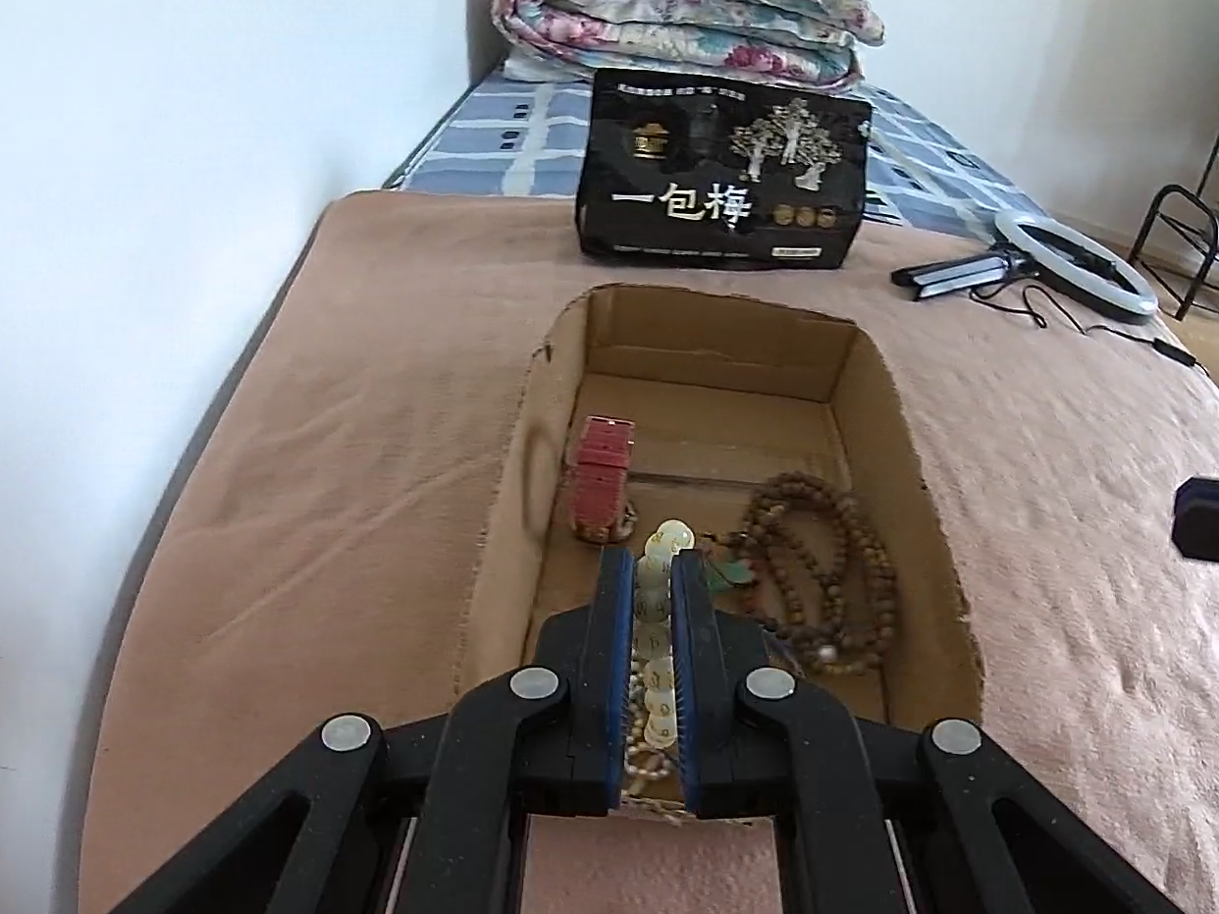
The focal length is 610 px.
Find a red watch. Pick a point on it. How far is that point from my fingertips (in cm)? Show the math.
Where the fingertips would meet: at (646, 569), depth ≈ 13.1 cm
Red watch: at (600, 475), depth ≈ 24.1 cm
Ahead = object depth − fingertip depth = 24.1 − 13.1 = 11.0 cm
Right of the fingertips ≈ -1.9 cm
Down from the fingertips ≈ -0.9 cm
Straight-line distance = √(ahead² + right² + down²) = √(11.0² + (-1.9)² + (-0.9)²) = 11.2 cm
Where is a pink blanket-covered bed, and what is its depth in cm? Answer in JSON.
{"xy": [1087, 596], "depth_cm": 26.9}
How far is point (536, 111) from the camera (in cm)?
83.2
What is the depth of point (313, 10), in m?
0.364
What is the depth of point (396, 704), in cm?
20.4
